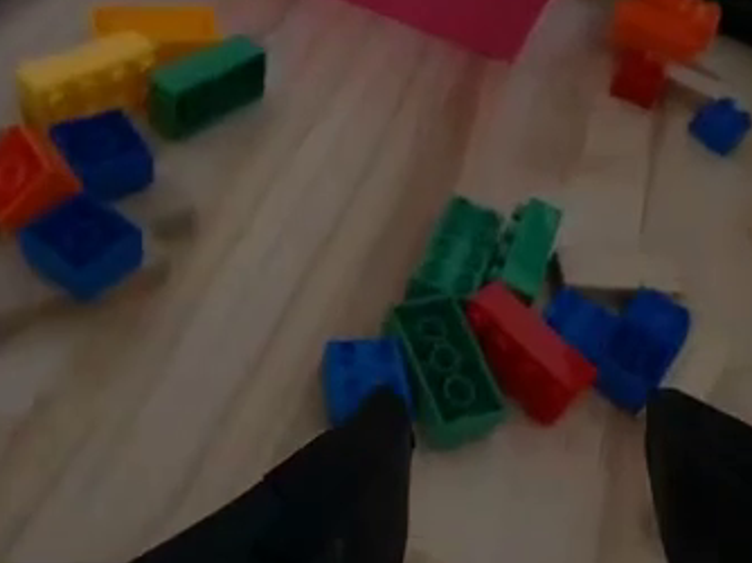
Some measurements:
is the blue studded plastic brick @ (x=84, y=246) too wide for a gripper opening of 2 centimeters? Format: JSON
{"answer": true}
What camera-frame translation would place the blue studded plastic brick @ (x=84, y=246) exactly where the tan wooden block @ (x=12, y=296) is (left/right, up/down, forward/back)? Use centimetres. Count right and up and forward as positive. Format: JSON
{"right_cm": -3.2, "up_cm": -1.9, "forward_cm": 0.6}
